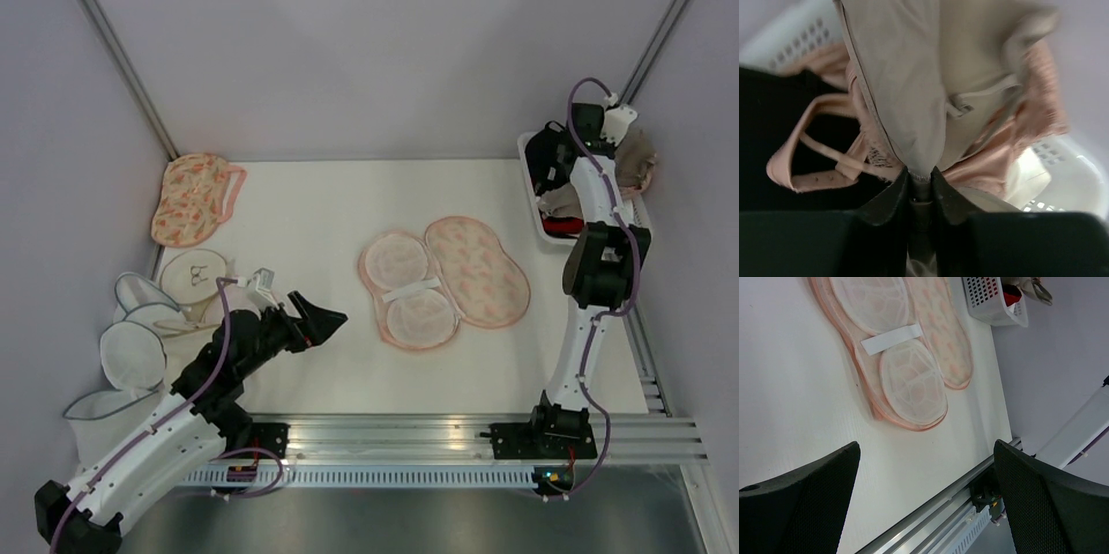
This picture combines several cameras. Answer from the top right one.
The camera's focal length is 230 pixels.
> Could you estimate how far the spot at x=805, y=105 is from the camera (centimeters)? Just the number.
17.6
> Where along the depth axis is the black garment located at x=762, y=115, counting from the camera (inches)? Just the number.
6.4
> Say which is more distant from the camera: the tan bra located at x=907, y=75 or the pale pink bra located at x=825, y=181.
pale pink bra
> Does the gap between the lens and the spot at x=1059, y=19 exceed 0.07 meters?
Yes.
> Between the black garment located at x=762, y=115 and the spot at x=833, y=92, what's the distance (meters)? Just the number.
0.053
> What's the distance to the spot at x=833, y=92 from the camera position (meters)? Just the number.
0.182
